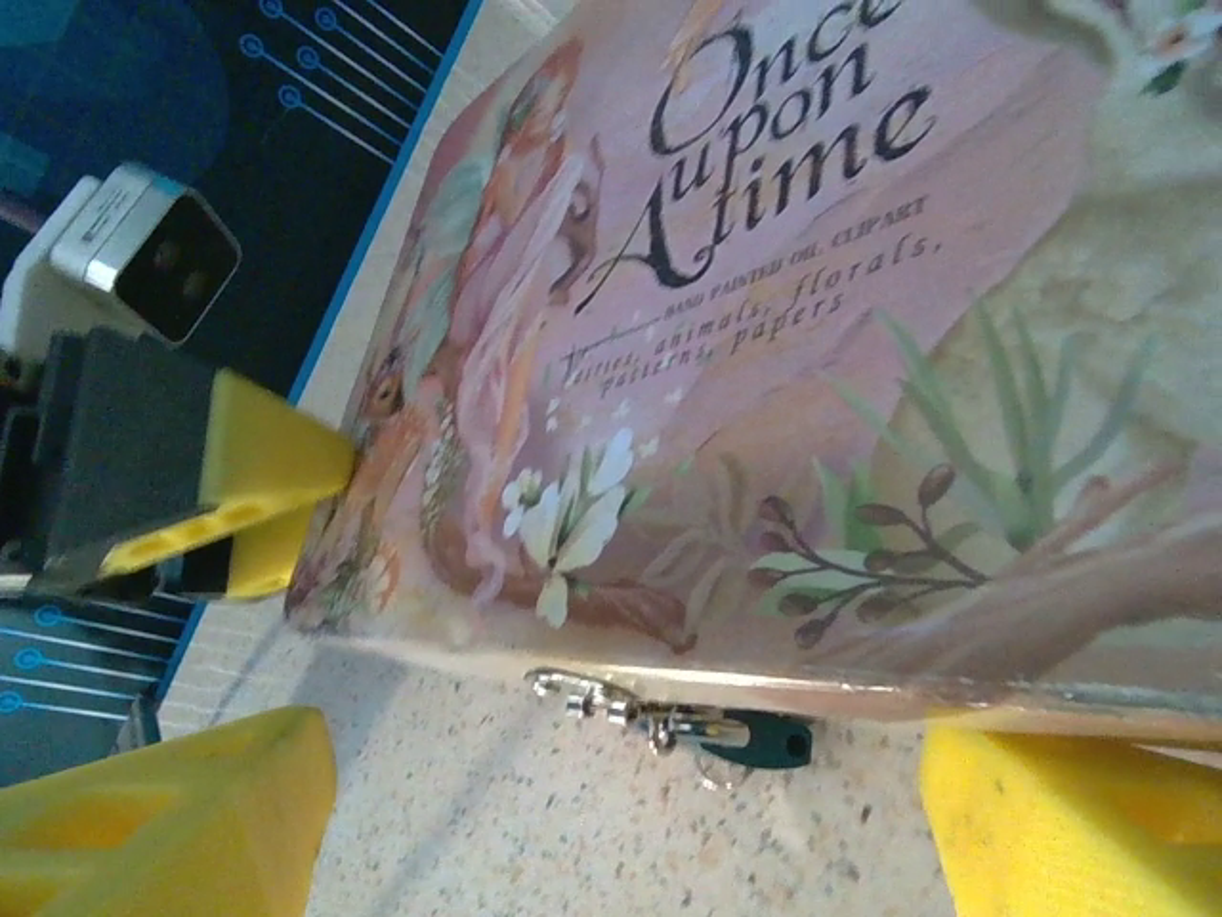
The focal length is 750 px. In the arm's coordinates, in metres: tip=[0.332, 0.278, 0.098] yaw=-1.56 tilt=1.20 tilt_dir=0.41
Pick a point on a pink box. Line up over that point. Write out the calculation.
Pink box: at (762, 384)
Where the gripper would land: (636, 746)
Gap right in the image ≈ 0.027 m
Gap up in the image ≈ 0.042 m
Image right, in the arm's axes = (cos(yaw), sin(yaw)) = (cos(-1.56), sin(-1.56)) = (0.011, -1.000)
Image up, in the arm's axes = (-sin(yaw), cos(yaw)) = (1.000, 0.011)
Move = gap right · image right + gap up · image up = 0.027 · (0.011, -1.000) + 0.042 · (1.000, 0.011) = (0.042, -0.027) m
New position = tip + move = (0.332, 0.278) + (0.042, -0.027) = (0.374, 0.251) m
Distance to move = √(0.042² + (-0.027)²) = 0.050 m
Lined up to begin with (within 0.02 m)? 0.050 ≥ 0.02, so no
